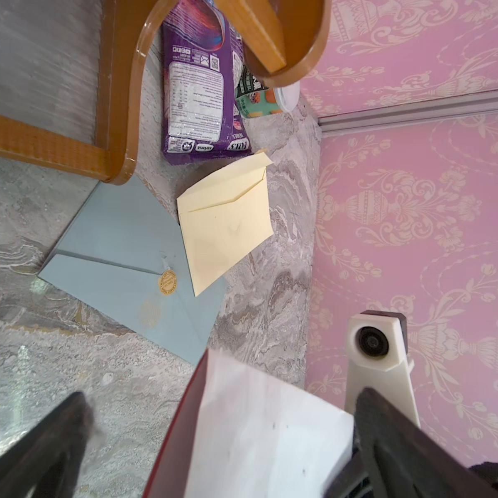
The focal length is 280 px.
> Fingers closer to the cream envelope at (223, 208) or the light blue envelope at (115, 251)?
A) the light blue envelope B) the cream envelope
A) the light blue envelope
